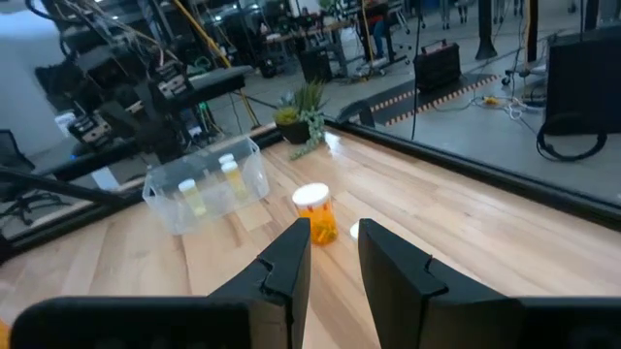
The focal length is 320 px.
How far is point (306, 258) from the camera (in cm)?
8.2
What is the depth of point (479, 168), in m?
0.424
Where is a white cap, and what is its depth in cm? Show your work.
Pixel: (311, 194)
Endpoints: (292, 196), (329, 193)
Apparent span = √((329 - 292)² + (196 - 193)²) = 37 px
Real span ≈ 4.7 cm
Depth = focal length × real span / apparent span = 320 × 4.7 / 37 = 40.6 cm
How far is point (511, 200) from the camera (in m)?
0.377
